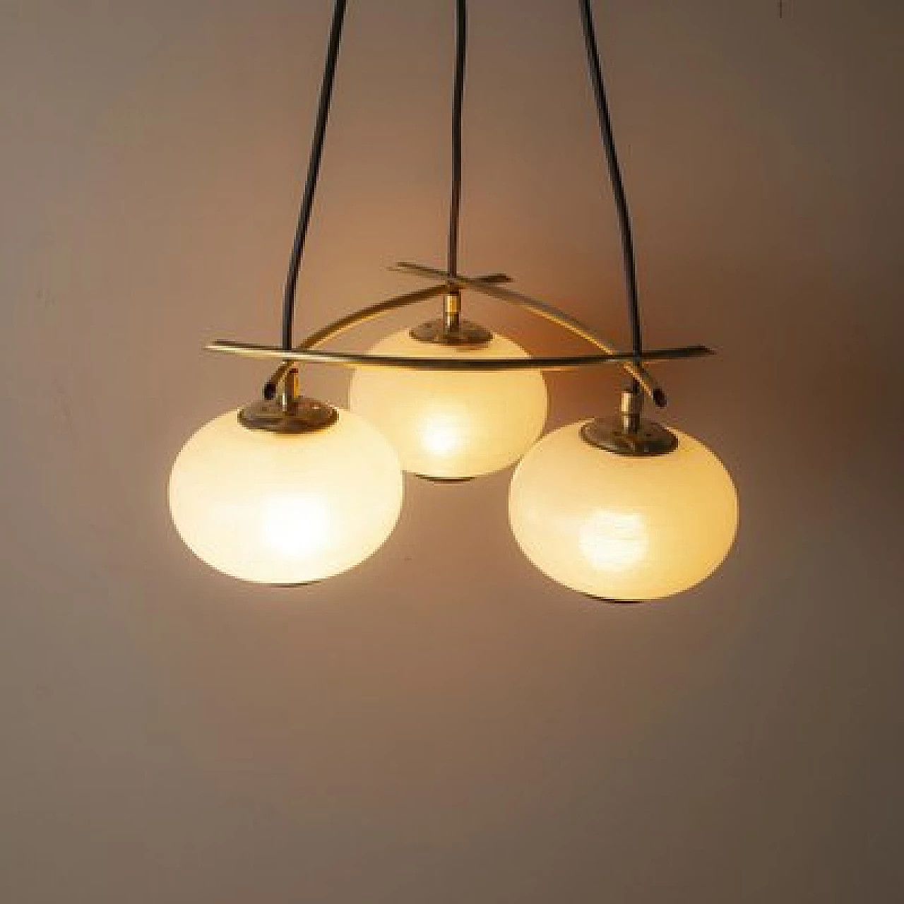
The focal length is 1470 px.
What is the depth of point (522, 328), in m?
1.500
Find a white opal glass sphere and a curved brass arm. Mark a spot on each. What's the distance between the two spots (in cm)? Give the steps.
White opal glass sphere: pixel (284, 498), depth ≈ 112.7 cm
Curved brass arm: pixel (453, 361), depth ≈ 115.0 cm
Gap in the image plane ≈ 16.7 cm
Depth gap = 115.0 - 112.7 = 2.3 cm
Total distance = √(gap in the image plane² + depth gap²) = √(16.7² + 2.3²) = 16.9 cm
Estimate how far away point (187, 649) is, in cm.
170.4
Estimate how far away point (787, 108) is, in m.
1.410
